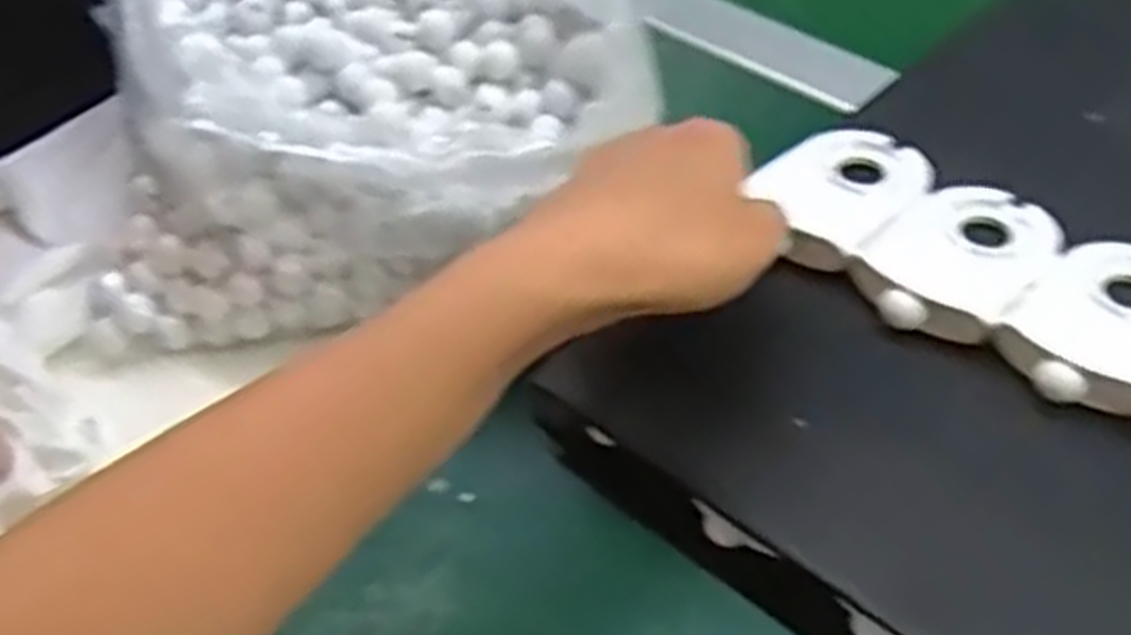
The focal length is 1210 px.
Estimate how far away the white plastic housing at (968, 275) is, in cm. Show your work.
Edges: (1010, 193), (893, 328)
True span ≈ 6.8 cm
Span in pixels = sqrt((1010 - 893)^2 + (328 - 193)^2) = 179 px
Distance = focal length * true span / span in pixels = 1210 * 6.8 / 179 = 46.0 cm
